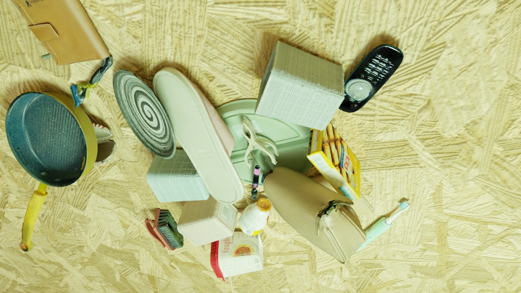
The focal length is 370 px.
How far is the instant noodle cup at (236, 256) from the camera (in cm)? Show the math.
Opposite edges: (210, 256), (262, 256)
Actual size across the view ≈ 13.8 cm
Size in the image = 262 − 210 = 52 px
Depth = focal length × actual size / size in the image = 370 × 13.8 / 52 = 98.2 cm
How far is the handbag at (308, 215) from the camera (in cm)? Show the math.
Opposite edges: (265, 177), (364, 242)
Actual size across the view ≈ 21.7 cm
Size in the image = √((364 − 265)² + (242 − 177)²) = 118 px
Depth = focal length × actual size / size in the image = 370 × 21.7 / 118 = 68.0 cm
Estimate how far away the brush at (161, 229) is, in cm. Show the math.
Opposite edges: (156, 210), (182, 247)
Actual size across the view ≈ 12.3 cm
Size in the image = √((182 − 156)² + (247 − 210)²) = 45 px
Depth = focal length × actual size / size in the image = 370 × 12.3 / 45 = 101.1 cm
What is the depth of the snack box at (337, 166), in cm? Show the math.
Opposite edges: (310, 130), (360, 196)
Actual size across the view ≈ 14.7 cm
Size in the image = √((360 − 310)² + (196 − 130)²) = 83 px
Depth = focal length × actual size / size in the image = 370 × 14.7 / 83 = 65.5 cm
